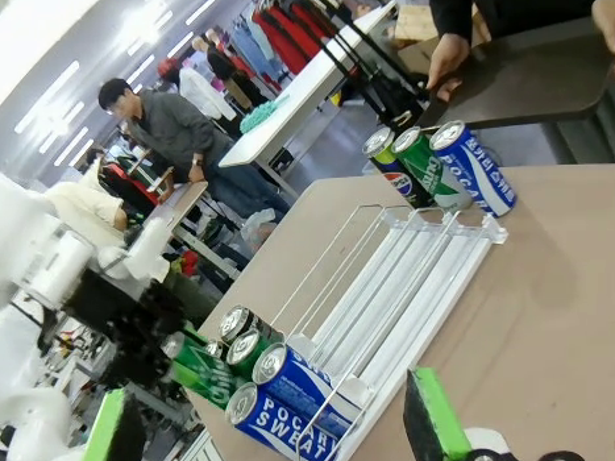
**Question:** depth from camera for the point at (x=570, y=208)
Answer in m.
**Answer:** 0.50m

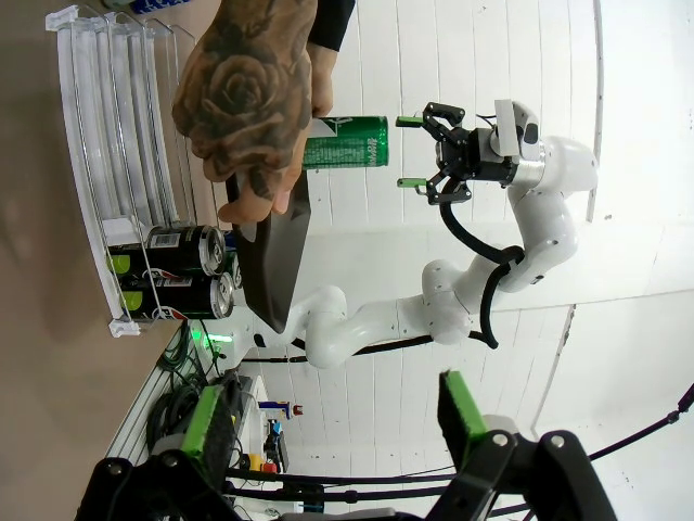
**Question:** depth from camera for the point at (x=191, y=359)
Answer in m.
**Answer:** 0.94m

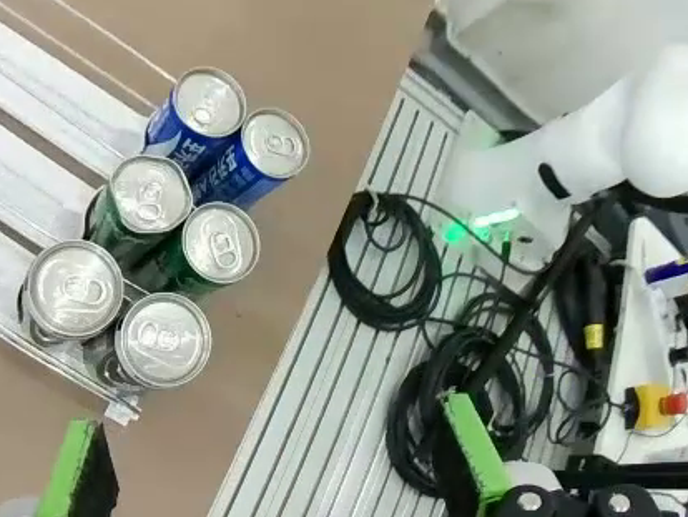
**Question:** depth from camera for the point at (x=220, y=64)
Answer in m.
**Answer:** 0.55m

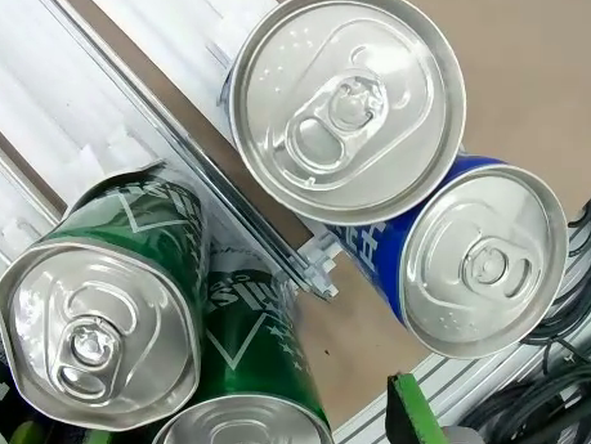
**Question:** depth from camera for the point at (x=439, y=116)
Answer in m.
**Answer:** 0.10m

